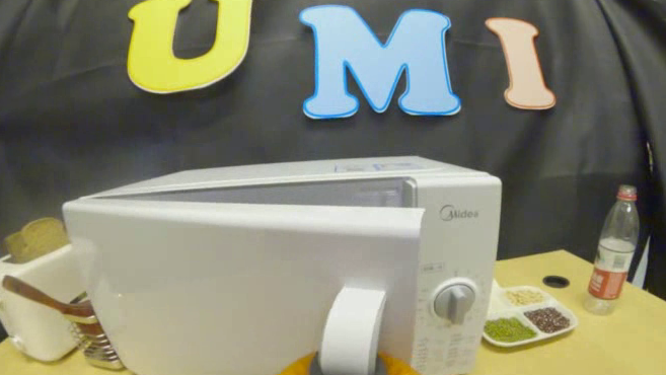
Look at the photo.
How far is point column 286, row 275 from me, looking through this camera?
5.5in
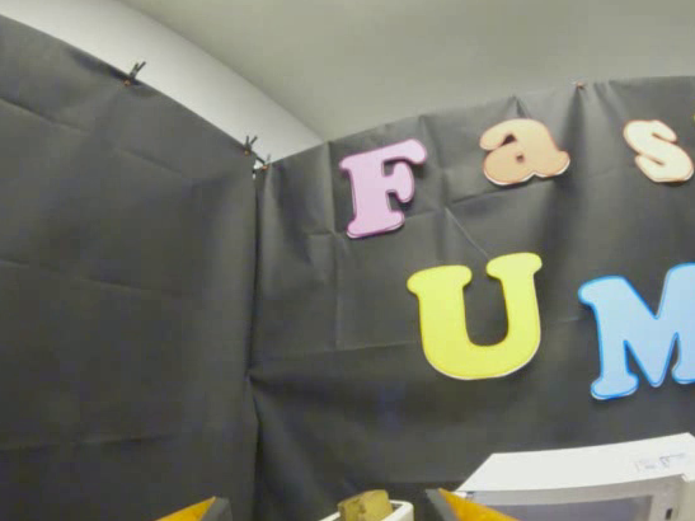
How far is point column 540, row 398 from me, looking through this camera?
32.8in
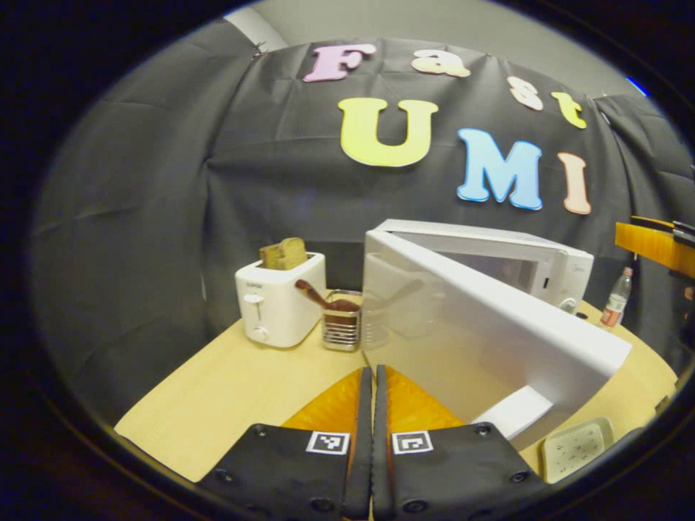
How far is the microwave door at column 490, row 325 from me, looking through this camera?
4.7in
